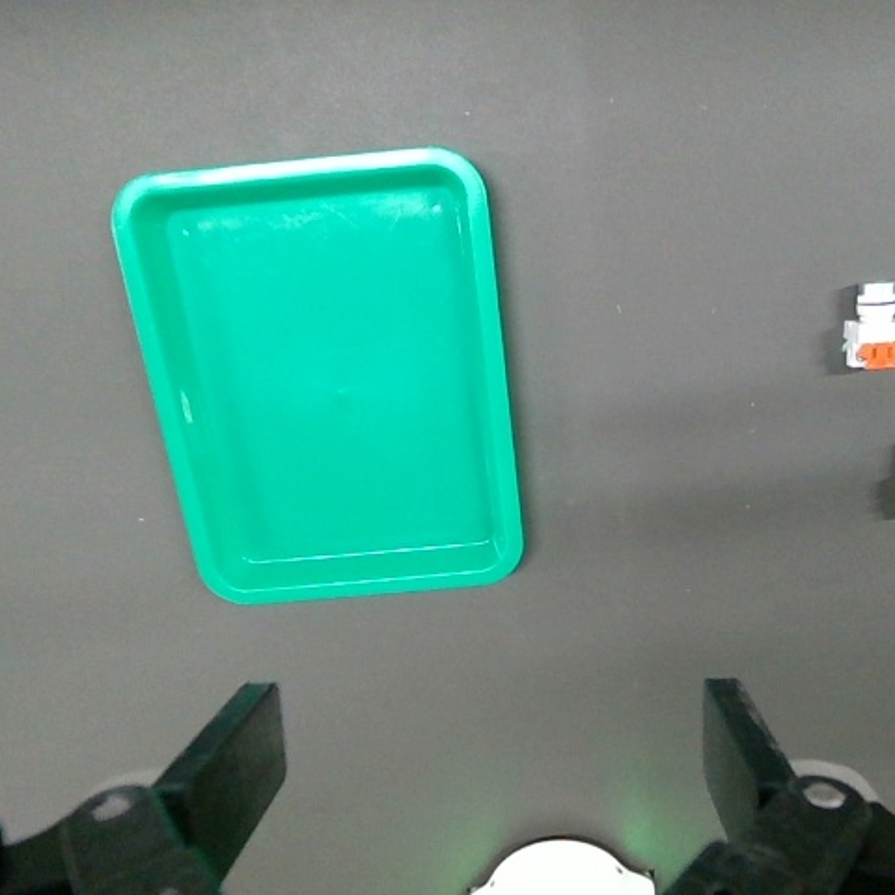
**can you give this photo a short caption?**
an empty green tray sits on a plain grey surface in front of a robot gripper.

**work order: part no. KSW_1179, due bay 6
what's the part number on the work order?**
KSW_1179

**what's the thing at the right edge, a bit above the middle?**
a small white and orange part

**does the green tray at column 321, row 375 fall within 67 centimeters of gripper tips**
Yes.

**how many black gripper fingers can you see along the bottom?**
there are two of them.

